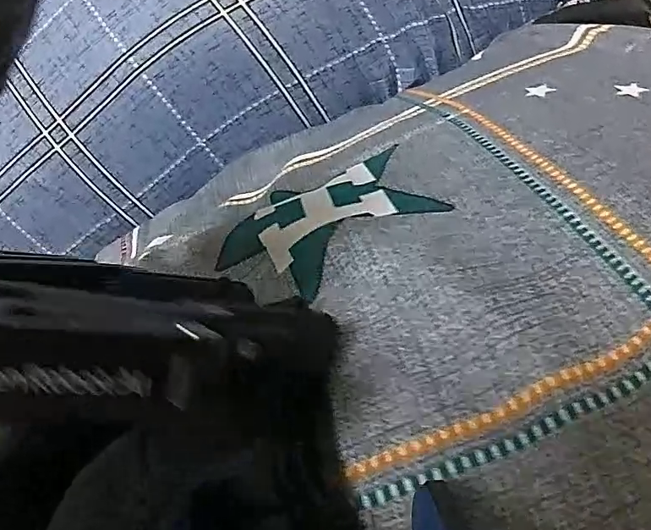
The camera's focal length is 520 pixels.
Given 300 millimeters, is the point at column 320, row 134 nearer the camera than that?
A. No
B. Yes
A. No
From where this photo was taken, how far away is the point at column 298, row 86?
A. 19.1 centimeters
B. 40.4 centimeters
B. 40.4 centimeters
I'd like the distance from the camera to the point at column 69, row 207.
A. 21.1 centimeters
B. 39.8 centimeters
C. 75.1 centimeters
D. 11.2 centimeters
B. 39.8 centimeters
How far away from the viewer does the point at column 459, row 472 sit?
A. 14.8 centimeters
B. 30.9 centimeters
A. 14.8 centimeters
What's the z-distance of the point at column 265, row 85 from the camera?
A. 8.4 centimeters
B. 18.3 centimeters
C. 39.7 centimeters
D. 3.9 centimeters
C. 39.7 centimeters
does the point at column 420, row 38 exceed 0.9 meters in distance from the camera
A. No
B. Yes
A. No
